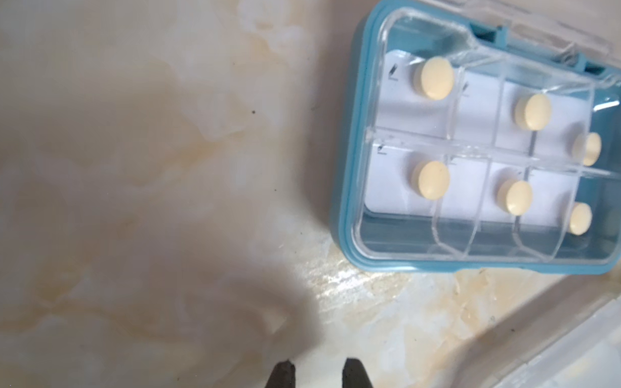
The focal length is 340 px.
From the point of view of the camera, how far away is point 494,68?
0.349 ft

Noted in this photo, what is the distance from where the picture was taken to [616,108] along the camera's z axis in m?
0.12

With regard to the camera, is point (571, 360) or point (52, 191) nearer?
point (52, 191)

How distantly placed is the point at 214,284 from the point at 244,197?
0.02 m

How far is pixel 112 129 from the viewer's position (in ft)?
0.26

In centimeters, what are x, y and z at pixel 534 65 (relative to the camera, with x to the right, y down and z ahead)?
(6.8, -3.6, 10.2)

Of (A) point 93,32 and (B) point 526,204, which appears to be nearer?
(A) point 93,32

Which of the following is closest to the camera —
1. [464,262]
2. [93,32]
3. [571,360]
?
[93,32]

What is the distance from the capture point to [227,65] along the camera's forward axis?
3.42 inches

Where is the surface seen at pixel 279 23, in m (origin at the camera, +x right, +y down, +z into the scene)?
(-0.008, -0.042, 0.089)

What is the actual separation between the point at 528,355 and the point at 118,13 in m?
0.16

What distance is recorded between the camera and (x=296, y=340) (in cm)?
10.4

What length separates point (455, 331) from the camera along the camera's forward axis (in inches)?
4.94

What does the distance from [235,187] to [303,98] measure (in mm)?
30

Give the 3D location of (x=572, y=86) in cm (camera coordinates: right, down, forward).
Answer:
(8.8, -3.4, 11.4)

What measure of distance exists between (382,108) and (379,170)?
17 mm

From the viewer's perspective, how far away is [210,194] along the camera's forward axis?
9.0 cm

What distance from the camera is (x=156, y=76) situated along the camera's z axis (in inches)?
3.23

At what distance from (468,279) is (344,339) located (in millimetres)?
51

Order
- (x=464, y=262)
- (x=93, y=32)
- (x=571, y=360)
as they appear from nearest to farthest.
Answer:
(x=93, y=32)
(x=464, y=262)
(x=571, y=360)

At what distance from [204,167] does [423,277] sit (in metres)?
0.08

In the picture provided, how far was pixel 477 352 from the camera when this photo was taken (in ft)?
0.43

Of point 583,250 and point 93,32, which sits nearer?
point 93,32
